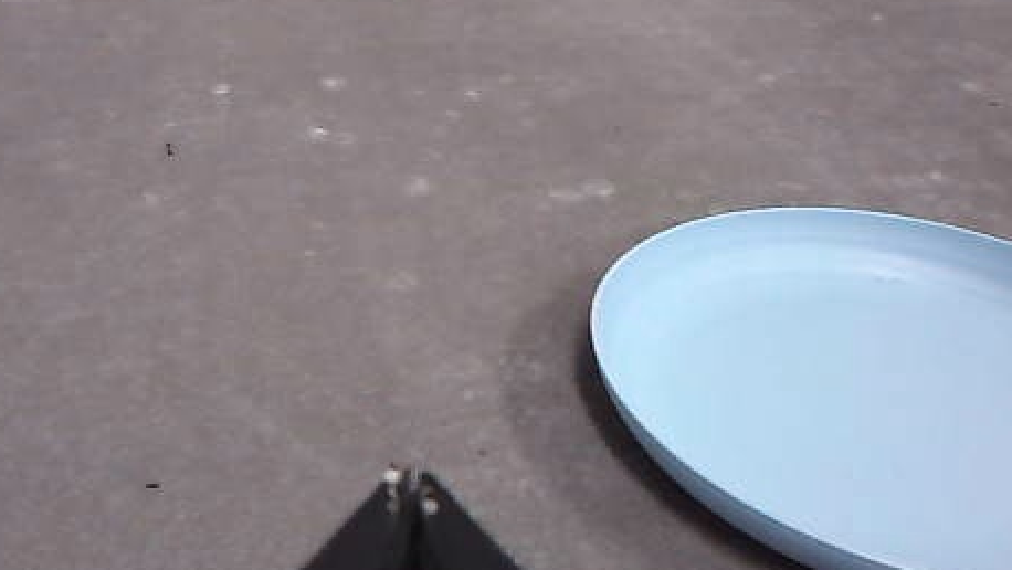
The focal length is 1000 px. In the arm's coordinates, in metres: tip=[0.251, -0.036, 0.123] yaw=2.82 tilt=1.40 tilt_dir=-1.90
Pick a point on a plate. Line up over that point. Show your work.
Plate: at (867, 385)
Spot straight below the gripper: below the picture
Error right in the picture ≈ 0.156 m
Error up in the picture ≈ 0.180 m
Picture right, in the arm's axes = (cos(yaw), sin(yaw)) = (cos(2.82), sin(2.82)) = (-0.949, 0.316)
Picture up, in the arm's axes = (-sin(yaw), cos(yaw)) = (-0.316, -0.949)
Move = error right × picture right + error up × picture up = 0.156 × (-0.949, 0.316) + 0.180 × (-0.316, -0.949) = (-0.205, -0.122) m
New position = tip + move = (0.251, -0.036) + (-0.205, -0.122) = (0.046, -0.158) m
Distance to move = √((-0.205)² + (-0.122)²) = 0.239 m
Lined up before moving (within 0.02 m)? 0.239 ≥ 0.02, so no
